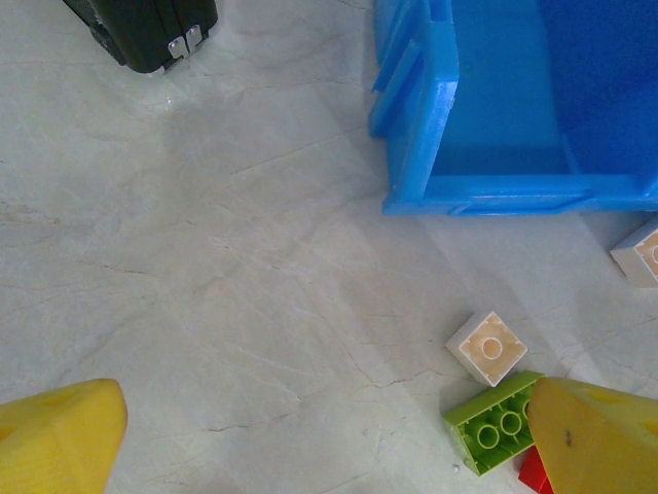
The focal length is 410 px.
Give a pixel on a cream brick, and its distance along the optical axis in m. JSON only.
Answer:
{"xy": [487, 348], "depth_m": 0.239}

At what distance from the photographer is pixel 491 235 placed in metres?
0.27

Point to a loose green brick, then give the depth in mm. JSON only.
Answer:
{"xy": [490, 432], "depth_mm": 232}

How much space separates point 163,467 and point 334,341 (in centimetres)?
12.0

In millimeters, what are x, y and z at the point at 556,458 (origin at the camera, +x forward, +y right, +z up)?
(84, 49, -44)

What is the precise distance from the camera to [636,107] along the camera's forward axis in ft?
0.74

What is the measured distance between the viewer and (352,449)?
0.24 metres

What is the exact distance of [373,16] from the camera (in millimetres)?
286

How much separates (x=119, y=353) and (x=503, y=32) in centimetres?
33.9

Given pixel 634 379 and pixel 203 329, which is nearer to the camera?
pixel 203 329

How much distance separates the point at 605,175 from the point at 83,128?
31.1cm

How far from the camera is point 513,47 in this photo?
0.29 m

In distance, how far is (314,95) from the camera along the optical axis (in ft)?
0.89

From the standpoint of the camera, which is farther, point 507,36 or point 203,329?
point 507,36

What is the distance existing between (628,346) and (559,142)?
5.80 inches

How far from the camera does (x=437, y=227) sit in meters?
0.27

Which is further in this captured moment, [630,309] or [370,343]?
[630,309]

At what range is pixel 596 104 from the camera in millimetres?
254

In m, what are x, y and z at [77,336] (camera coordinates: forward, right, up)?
(0.230, -0.141, -0.050)
